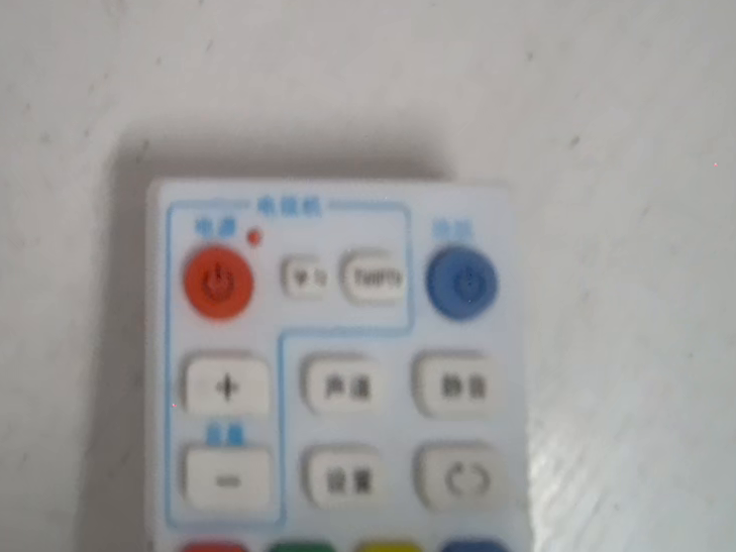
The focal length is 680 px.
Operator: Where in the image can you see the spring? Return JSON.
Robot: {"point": null}
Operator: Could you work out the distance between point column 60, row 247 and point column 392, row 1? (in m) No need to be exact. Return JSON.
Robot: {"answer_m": 0.06}
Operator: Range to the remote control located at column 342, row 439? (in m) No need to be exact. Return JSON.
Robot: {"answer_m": 0.09}
